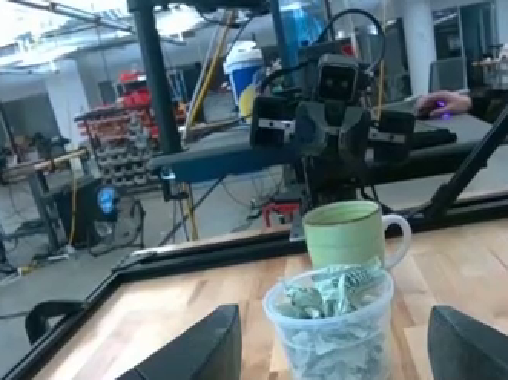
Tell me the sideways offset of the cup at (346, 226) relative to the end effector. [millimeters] Right 37mm.
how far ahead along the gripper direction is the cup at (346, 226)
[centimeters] 32.3cm.
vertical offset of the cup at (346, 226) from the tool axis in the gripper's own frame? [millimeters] Down 80mm.
